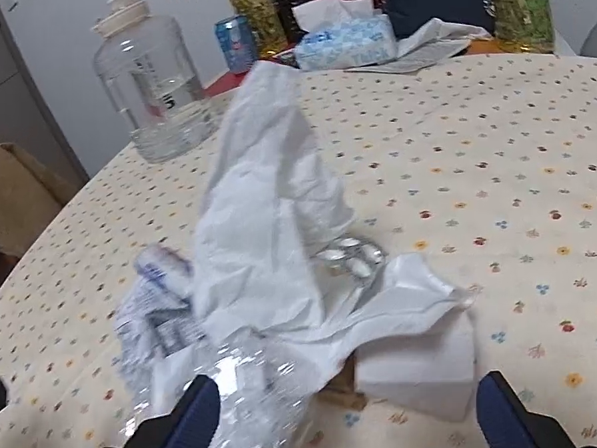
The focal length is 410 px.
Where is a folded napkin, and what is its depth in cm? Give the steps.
Position in the image: (419, 371)
Endpoints: (355, 371), (476, 364)
Size in the image = √((476 - 355)² + (371 - 364)²) = 121 px
Actual size ≈ 4.8 cm
Depth = focal length · actual size / size in the image = 410 · 4.8 / 121 = 16.3 cm
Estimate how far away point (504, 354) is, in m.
0.187
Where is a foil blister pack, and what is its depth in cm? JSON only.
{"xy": [352, 261], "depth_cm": 18.6}
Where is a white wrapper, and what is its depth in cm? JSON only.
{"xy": [272, 211], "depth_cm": 16.6}
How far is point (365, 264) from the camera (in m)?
0.187
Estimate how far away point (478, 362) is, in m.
0.188
